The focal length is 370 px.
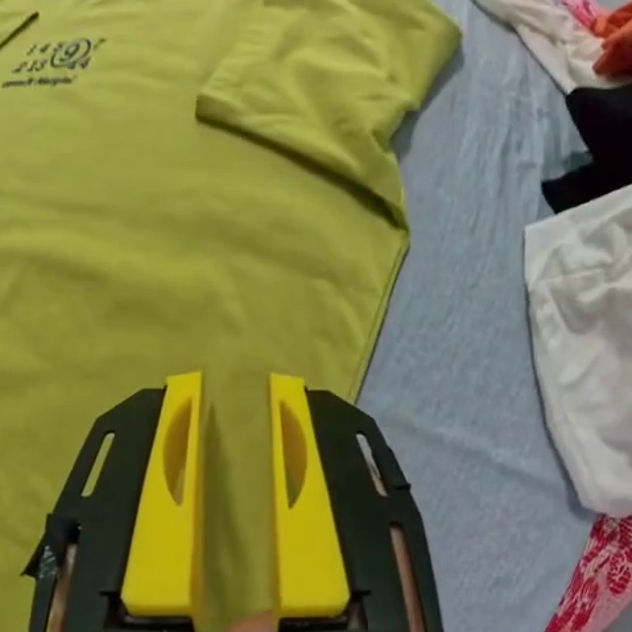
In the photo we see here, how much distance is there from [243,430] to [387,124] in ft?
0.86

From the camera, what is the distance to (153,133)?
28.4cm

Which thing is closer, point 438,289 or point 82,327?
point 82,327

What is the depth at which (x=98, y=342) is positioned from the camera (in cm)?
23.4

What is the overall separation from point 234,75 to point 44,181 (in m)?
0.20

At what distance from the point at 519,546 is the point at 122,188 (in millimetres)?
432

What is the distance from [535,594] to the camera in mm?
230

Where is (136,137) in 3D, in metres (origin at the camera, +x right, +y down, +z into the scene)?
(-0.145, -0.162, 0.281)

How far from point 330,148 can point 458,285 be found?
5.66 inches

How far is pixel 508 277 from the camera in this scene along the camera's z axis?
29.0 cm

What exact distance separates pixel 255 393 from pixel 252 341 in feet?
0.12

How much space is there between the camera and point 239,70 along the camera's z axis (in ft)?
1.01

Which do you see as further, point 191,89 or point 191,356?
point 191,89

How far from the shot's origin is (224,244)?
0.863 ft

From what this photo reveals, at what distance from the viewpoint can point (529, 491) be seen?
25.0 cm

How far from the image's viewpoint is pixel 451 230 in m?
0.29

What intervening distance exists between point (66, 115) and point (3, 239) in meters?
0.14

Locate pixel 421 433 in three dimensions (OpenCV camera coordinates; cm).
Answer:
(7.7, 7.9, 24.9)

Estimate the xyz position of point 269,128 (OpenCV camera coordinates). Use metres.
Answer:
(-0.032, -0.156, 0.289)

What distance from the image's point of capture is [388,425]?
247 mm
